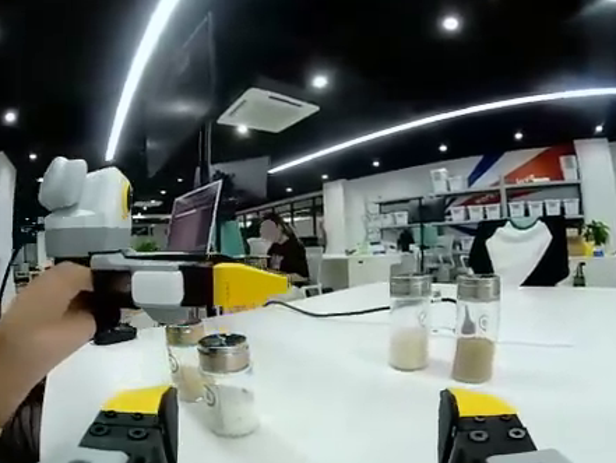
Estimate depth: point <125, 340>. [meters]
0.5 meters.
Estimate depth: point <270, 101>. [meters]
3.0 meters.
Estimate depth: point <465, 88>. [meters]
3.1 meters.
Estimate depth: point <354, 427>. [meters]
0.2 meters.
